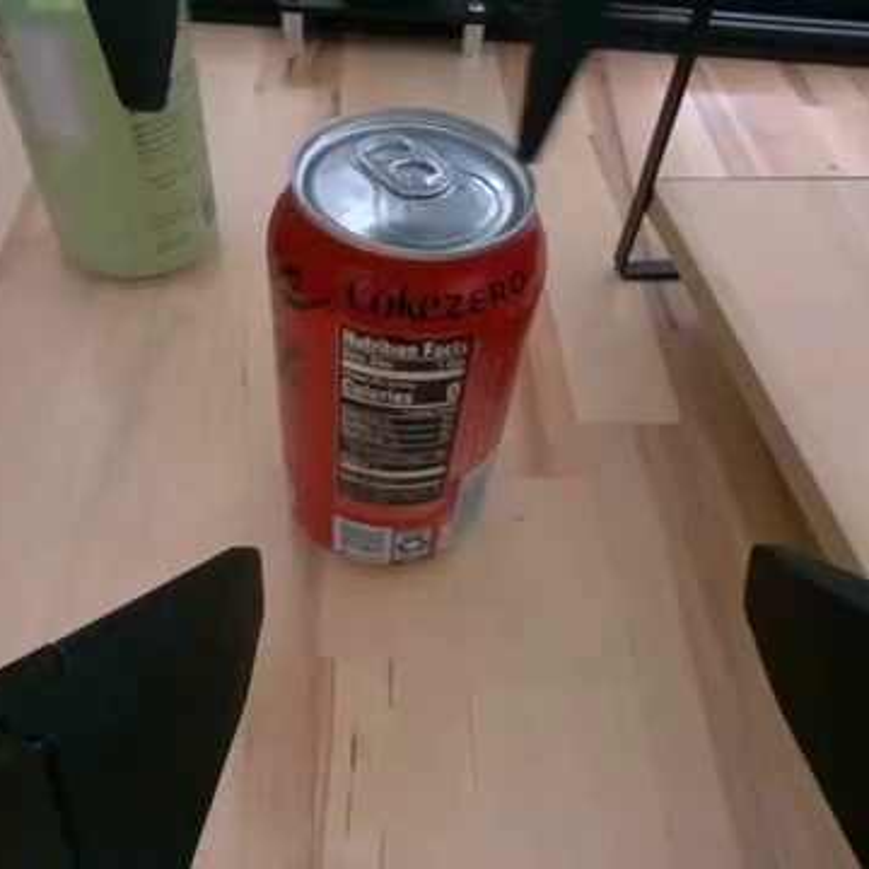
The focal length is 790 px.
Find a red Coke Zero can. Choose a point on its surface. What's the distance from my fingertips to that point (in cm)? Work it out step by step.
Where the fingertips would meet: pixel (519, 573), depth ≈ 10.9 cm
Red Coke Zero can: pixel (406, 339), depth ≈ 16.9 cm
Ahead = object depth - fingertip depth = 16.9 - 10.9 = 6.0 cm
Right of the fingertips ≈ -1.8 cm
Down from the fingertips ≈ -4.0 cm
Distance = √(ahead² + right² + down²) = √(6.0² + (-1.8)² + (-4.0)²) = 7.4 cm
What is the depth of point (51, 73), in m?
0.25
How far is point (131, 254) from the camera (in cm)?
30.5
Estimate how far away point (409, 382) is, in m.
0.18
